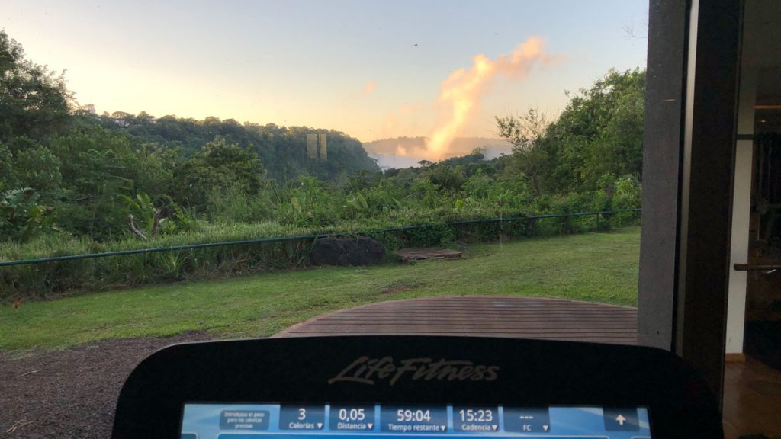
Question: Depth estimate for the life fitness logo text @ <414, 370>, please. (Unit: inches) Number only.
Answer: 24.9

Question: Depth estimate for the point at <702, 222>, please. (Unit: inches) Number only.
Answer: 35.4

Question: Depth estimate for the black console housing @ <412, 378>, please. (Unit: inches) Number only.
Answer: 24.9

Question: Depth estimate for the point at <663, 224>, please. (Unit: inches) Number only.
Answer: 37.1

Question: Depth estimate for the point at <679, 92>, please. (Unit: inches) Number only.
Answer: 35.6

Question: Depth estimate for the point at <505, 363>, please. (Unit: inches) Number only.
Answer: 25.1

